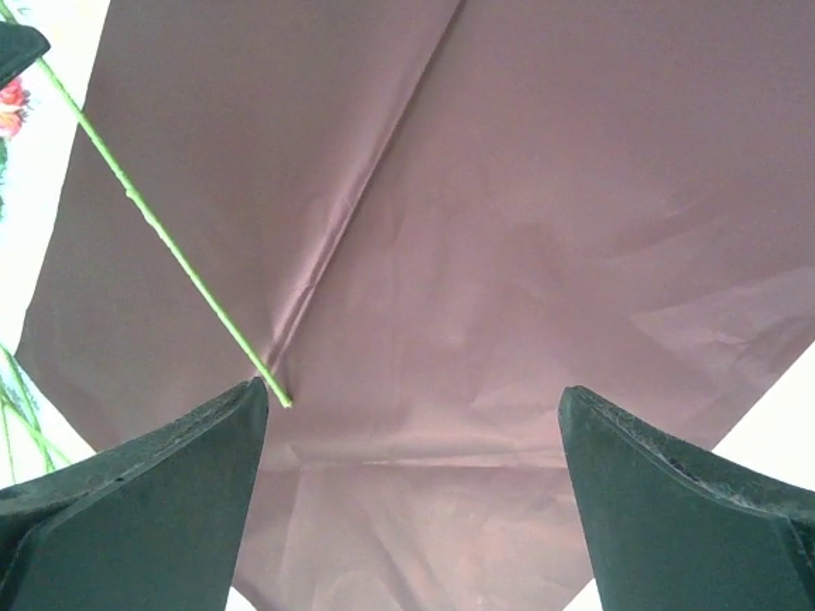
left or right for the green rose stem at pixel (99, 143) Left
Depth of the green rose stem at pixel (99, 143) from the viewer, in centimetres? 45.3 centimetres
